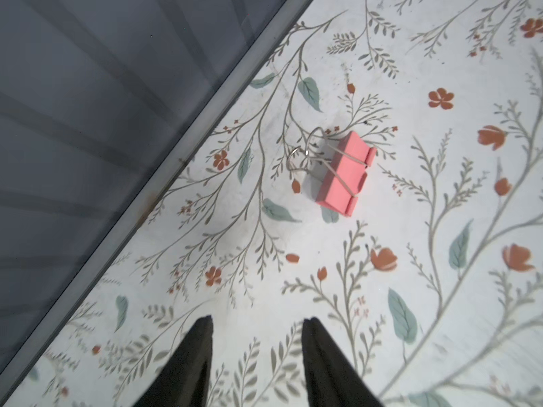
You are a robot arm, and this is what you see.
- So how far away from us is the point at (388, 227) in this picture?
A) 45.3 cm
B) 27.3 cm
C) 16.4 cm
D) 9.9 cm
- C)
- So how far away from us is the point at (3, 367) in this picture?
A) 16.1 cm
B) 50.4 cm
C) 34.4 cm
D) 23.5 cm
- D)
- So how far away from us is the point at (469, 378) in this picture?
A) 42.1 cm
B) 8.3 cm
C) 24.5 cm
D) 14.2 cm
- D)
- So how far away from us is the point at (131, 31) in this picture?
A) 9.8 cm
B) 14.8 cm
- B)
